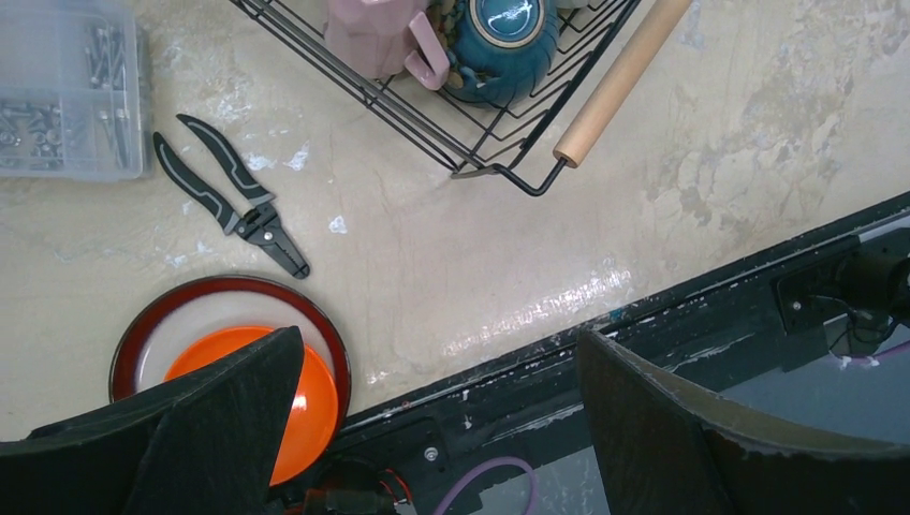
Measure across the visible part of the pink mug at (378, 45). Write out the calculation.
Real size ≈ 9.1 cm
Edges: (326, 45), (441, 45)
Size in the image = 441 - 326 = 115 px
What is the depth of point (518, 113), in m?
0.46
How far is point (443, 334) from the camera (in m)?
0.47
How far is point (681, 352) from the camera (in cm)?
51.3
